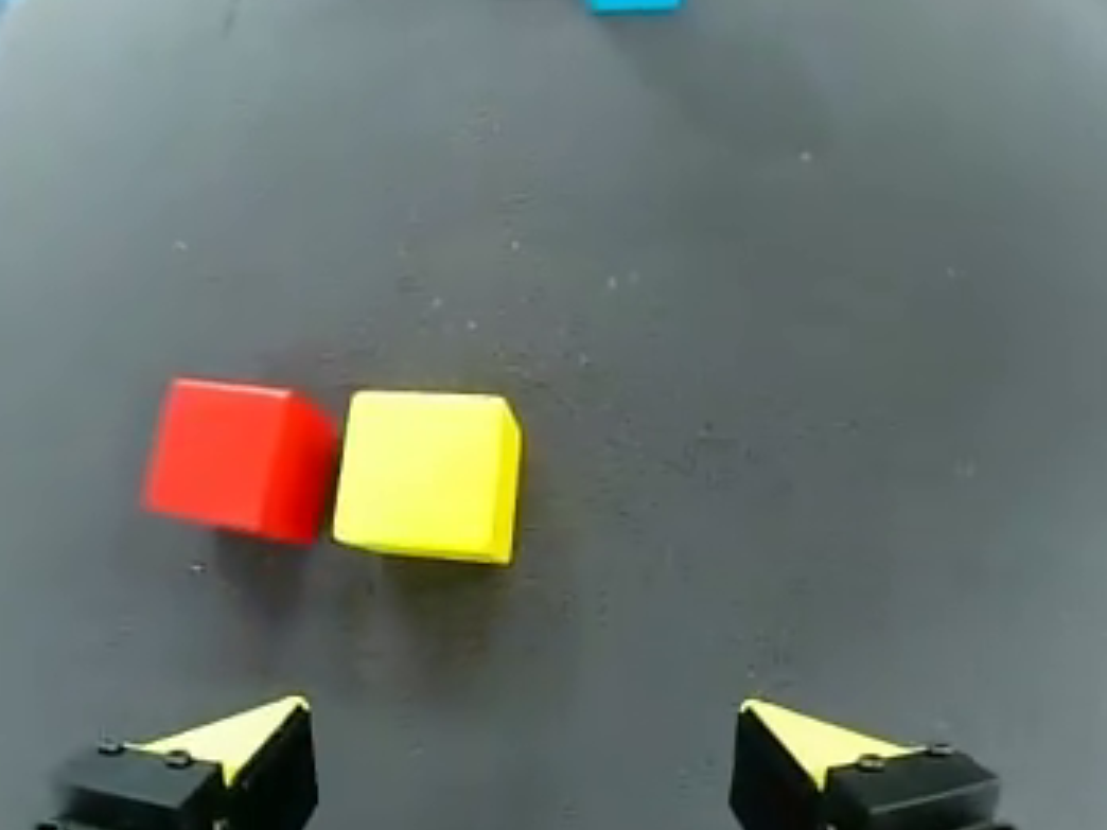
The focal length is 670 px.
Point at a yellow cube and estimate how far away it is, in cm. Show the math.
Position in the image: (431, 462)
Edge pixels: (422, 554), (435, 395)
Span in pixels = sqrt((435 - 422)^2 + (554 - 395)^2) = 160 px
Actual span ≈ 3.0 cm
Depth = focal length * actual span / span in pixels = 670 * 3.0 / 160 = 12.6 cm
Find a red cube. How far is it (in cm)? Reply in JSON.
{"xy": [246, 449], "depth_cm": 13.3}
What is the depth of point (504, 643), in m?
0.147
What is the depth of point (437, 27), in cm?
18.6
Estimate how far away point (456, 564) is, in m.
0.152
